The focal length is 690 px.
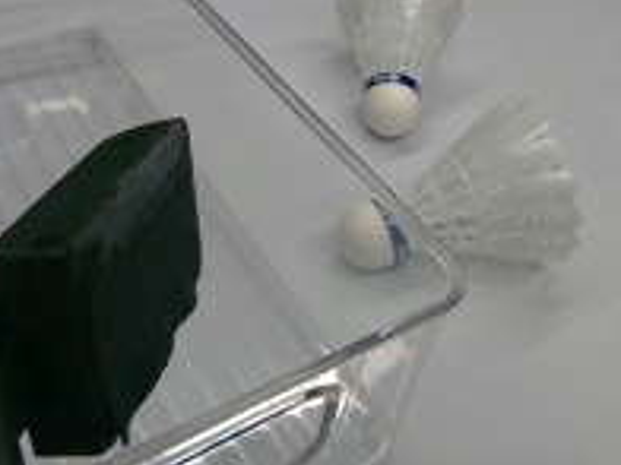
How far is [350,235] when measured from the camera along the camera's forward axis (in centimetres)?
18.8

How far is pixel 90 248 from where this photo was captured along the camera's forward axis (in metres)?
0.075

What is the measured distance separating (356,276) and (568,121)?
0.654 feet

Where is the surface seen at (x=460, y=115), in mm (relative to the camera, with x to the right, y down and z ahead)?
(74, -58, 330)

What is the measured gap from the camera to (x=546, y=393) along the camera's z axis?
0.221 meters

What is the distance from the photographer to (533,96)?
13.84 inches

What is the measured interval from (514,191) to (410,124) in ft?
0.276

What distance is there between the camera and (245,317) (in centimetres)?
23.0

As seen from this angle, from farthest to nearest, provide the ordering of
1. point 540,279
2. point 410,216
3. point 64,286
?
1. point 540,279
2. point 410,216
3. point 64,286

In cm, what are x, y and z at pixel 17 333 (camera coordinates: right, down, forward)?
(-3.0, 1.0, 7.6)

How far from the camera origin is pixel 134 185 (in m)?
0.087

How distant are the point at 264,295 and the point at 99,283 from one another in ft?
0.537

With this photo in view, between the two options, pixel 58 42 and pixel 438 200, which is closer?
pixel 438 200

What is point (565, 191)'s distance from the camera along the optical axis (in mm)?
223

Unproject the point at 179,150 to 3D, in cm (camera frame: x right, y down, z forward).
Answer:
(-1.8, -1.2, 10.0)

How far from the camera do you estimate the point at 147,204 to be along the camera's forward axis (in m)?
0.088

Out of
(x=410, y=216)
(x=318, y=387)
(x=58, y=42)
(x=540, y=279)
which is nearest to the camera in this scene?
(x=318, y=387)

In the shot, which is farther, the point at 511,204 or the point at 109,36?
the point at 109,36

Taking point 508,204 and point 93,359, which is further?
point 508,204

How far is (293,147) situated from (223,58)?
0.043 metres

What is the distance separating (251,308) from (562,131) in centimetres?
19.0

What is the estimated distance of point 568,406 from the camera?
0.218m

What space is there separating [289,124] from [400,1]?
5.61 inches
